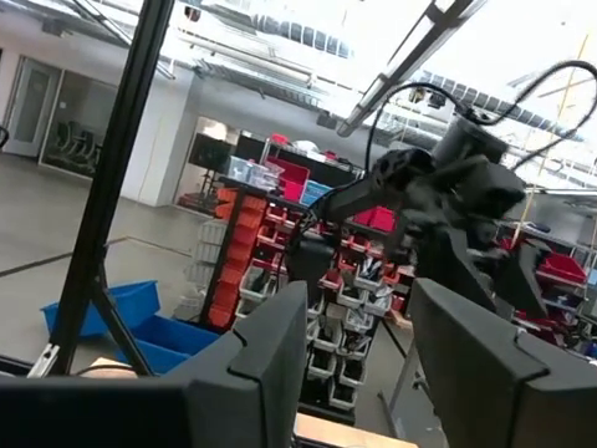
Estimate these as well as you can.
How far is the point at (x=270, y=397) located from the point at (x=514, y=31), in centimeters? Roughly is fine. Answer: 398 cm
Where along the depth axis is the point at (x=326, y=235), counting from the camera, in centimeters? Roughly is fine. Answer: 71 cm
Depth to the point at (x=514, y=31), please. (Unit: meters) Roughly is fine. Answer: 3.22 m
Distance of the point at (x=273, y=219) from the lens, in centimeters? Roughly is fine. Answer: 241 cm
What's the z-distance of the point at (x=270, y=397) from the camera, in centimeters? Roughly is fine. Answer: 6 cm
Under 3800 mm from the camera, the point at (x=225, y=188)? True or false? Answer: true
